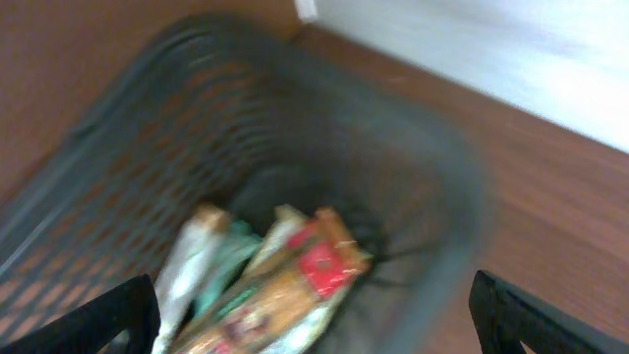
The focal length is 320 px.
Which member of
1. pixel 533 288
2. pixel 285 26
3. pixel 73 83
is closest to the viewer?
pixel 73 83

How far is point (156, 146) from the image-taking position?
0.303 meters

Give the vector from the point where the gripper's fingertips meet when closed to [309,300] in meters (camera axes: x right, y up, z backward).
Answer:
(-0.006, -0.102, -0.260)

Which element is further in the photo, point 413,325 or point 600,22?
point 600,22

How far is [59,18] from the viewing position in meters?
0.293

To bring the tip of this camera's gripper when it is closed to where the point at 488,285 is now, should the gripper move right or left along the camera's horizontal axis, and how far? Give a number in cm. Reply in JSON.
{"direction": "right", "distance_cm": 4.7}

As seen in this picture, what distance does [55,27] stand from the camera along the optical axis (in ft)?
0.965

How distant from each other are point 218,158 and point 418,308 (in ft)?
0.952

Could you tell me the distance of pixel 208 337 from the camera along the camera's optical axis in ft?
1.176

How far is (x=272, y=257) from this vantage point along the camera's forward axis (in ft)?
1.284

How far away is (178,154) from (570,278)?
20.40 inches

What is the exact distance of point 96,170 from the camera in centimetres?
25.9

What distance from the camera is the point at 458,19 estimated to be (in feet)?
1.471

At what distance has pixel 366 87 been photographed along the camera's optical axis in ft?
0.788

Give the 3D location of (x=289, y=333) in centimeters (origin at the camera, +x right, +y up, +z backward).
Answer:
(-2.9, -17.4, -35.5)

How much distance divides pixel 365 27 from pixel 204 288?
0.505m

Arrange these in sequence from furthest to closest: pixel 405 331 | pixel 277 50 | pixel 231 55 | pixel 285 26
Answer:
pixel 285 26
pixel 231 55
pixel 277 50
pixel 405 331

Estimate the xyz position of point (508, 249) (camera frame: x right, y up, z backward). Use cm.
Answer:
(27.2, -10.0, -44.6)

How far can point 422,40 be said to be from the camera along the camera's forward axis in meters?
0.523

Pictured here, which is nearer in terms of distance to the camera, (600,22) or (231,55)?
(231,55)

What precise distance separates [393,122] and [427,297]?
4.91 inches

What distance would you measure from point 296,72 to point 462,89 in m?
0.385

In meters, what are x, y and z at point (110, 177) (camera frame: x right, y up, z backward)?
(-0.178, 0.001, -0.275)

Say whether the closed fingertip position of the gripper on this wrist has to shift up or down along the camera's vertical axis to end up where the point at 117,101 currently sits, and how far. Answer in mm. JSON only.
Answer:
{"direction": "up", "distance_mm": 96}

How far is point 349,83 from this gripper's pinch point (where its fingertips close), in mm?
187

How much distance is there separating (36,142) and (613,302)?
703mm
